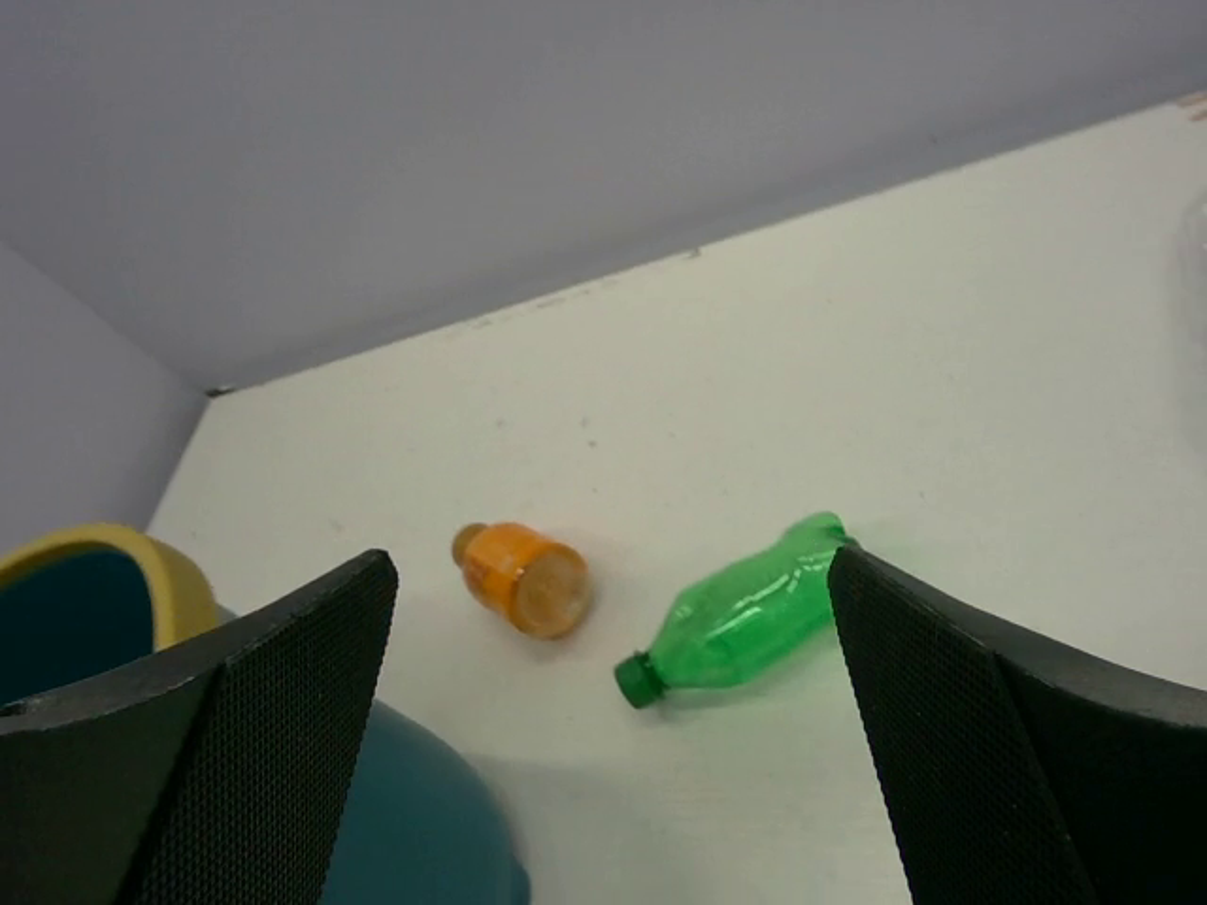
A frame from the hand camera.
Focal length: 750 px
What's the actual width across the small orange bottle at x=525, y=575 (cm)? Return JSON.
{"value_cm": 5.8}

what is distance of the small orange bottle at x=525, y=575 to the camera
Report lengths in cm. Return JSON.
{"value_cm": 46.9}

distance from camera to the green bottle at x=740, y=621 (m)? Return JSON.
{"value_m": 0.417}

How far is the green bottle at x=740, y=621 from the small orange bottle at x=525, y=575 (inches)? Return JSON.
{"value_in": 5.5}

